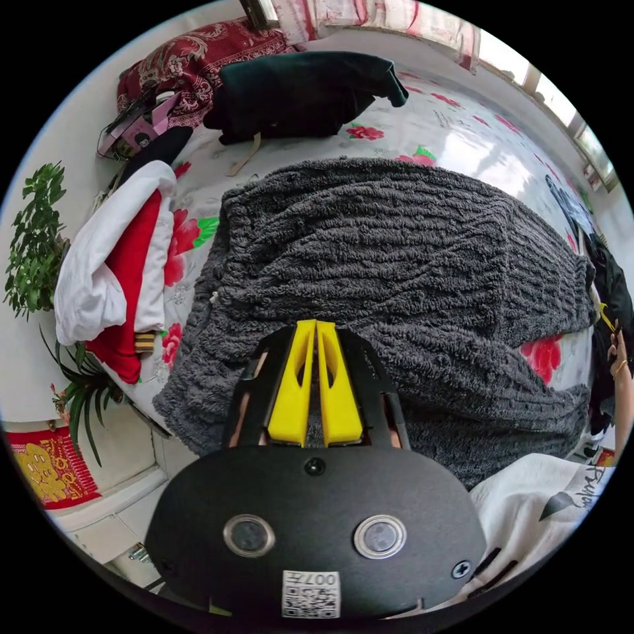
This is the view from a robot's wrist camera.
viewer distance to pixel <365, 197>:
23.4 cm
Euclidean distance pixel <473, 343> to pixel <284, 315>:
22.4 cm
line length pixel <365, 197> to pixel <422, 194>:
10.1 cm
depth to pixel <202, 296>:
25.1 cm
farthest of pixel <401, 454> and pixel <271, 323>:
pixel <271, 323>
pixel <284, 315> distance from lens:
23.0 cm
estimated 3D distance, pixel <401, 454> to pixel <202, 296>:
30.3 cm
